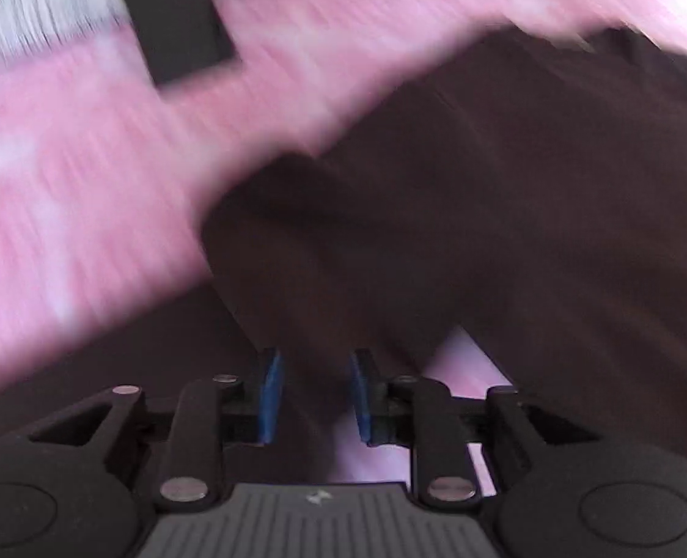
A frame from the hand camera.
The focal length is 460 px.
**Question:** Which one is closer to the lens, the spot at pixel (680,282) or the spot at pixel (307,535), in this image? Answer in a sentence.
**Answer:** Between the spot at pixel (680,282) and the spot at pixel (307,535), the lens is nearest to the spot at pixel (307,535).

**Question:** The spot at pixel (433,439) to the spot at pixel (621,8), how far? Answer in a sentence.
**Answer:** The spot at pixel (433,439) and the spot at pixel (621,8) are 611mm apart.

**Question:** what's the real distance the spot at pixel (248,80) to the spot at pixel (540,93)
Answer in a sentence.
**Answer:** Between the spot at pixel (248,80) and the spot at pixel (540,93), the distance is 229mm.

